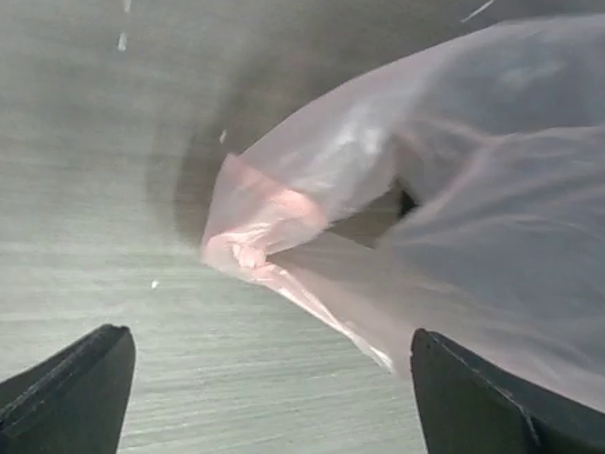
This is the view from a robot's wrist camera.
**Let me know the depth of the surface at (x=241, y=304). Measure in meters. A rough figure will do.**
I'd say 0.27 m.

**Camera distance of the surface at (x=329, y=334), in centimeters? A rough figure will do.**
It's 31 cm away.

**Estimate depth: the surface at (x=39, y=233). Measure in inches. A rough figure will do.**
The depth is 8 in.

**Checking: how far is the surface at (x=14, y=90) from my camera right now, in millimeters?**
I'd say 198 mm.

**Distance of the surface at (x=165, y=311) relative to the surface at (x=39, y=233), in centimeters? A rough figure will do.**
The distance is about 7 cm.

